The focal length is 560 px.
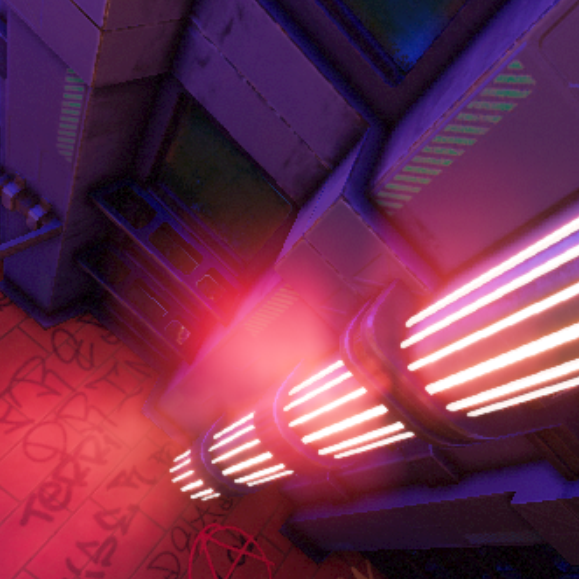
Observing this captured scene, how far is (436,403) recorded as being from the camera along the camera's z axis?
2.95 metres

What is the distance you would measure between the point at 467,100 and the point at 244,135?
72.0 inches

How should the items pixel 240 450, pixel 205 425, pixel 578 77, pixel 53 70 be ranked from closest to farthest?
pixel 578 77
pixel 53 70
pixel 240 450
pixel 205 425

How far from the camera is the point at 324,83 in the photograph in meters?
3.44

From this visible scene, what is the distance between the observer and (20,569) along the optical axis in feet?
19.2

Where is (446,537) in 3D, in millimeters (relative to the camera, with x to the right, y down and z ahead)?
(1532, 2409, 4995)

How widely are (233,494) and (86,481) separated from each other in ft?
6.43

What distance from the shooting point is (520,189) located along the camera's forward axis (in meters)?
2.63

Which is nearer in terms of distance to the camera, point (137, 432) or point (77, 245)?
point (77, 245)

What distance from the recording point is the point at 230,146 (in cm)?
461

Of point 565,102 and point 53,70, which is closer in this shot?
point 565,102

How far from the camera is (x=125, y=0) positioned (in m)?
3.32

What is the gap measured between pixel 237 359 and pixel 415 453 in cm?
184

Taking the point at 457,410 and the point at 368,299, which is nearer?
the point at 457,410

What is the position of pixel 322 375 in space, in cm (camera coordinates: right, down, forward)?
(24, 62, 384)

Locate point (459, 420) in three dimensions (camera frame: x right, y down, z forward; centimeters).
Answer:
(94, 73, 297)

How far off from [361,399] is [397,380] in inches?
20.4

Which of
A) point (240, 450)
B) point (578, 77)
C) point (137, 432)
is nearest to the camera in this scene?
point (578, 77)

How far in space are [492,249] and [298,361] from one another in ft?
6.82

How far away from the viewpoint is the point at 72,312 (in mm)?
7305

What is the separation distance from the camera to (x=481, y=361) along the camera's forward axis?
2.62m

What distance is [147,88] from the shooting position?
4.33 meters

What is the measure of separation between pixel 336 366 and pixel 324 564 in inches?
194
